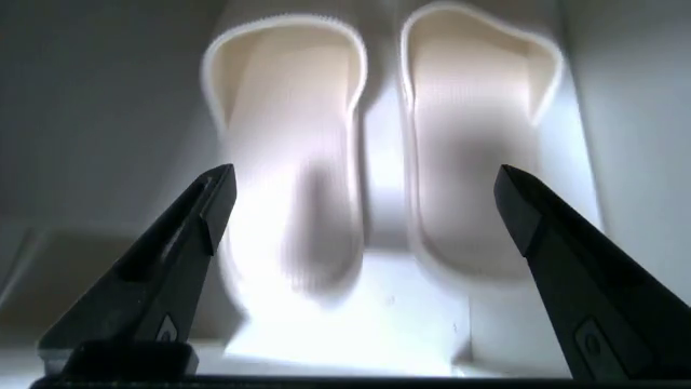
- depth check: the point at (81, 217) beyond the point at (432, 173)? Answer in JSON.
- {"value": true}
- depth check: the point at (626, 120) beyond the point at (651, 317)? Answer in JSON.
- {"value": true}
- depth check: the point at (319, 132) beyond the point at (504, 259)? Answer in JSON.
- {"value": true}
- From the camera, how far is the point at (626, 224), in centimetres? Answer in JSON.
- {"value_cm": 15}
